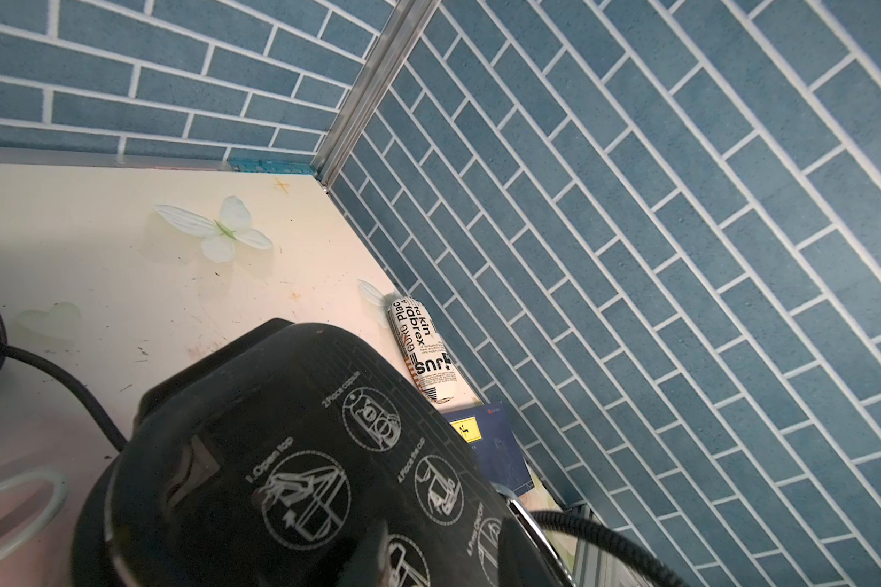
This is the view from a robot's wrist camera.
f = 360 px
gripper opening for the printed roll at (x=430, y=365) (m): 0.06
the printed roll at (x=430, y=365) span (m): 0.15
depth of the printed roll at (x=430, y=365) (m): 0.49
